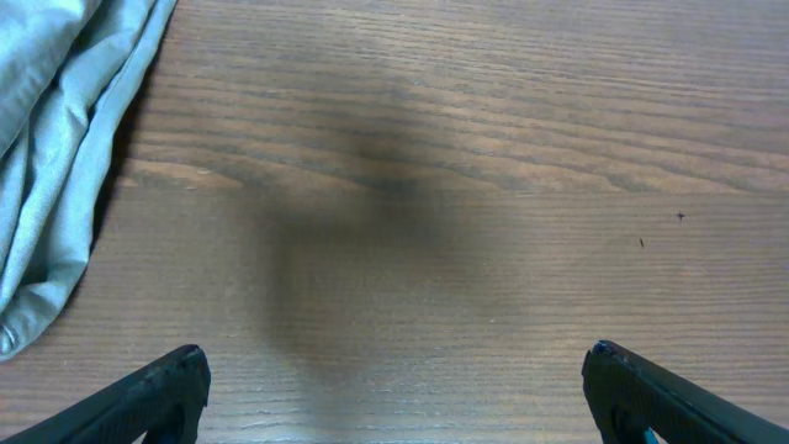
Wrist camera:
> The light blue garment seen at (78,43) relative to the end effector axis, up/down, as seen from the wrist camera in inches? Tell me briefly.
Around 2.5 inches up, I think.
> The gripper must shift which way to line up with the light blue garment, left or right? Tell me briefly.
Left, that's it.
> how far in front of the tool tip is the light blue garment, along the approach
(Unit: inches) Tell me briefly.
Looks like 6.8 inches.
